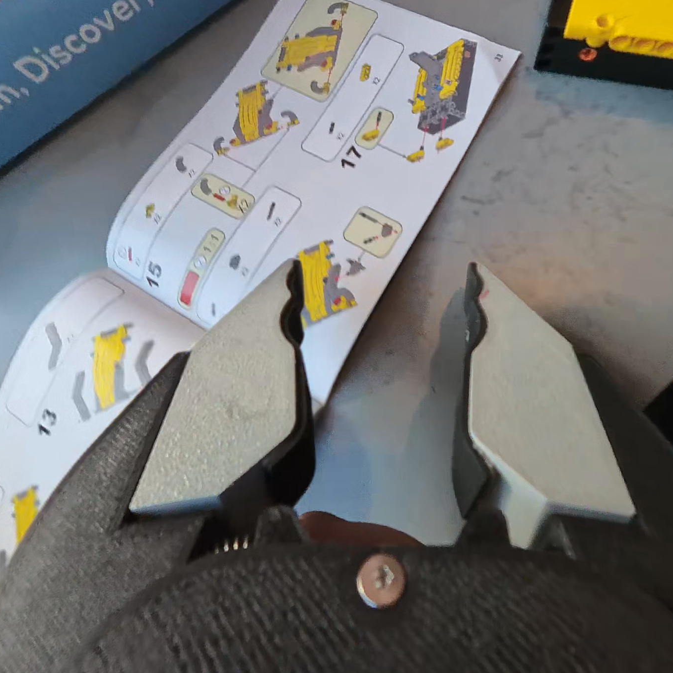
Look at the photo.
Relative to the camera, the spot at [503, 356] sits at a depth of 8.7 cm.
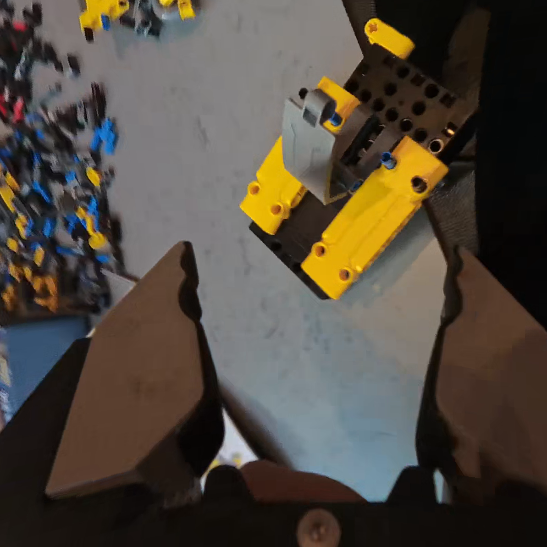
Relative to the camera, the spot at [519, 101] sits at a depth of 24.7 cm.
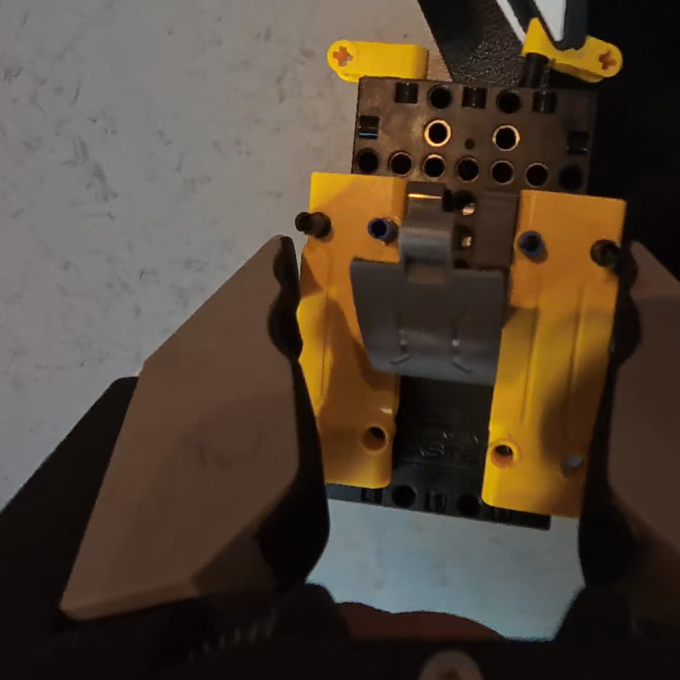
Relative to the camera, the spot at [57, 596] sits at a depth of 7.1 cm.
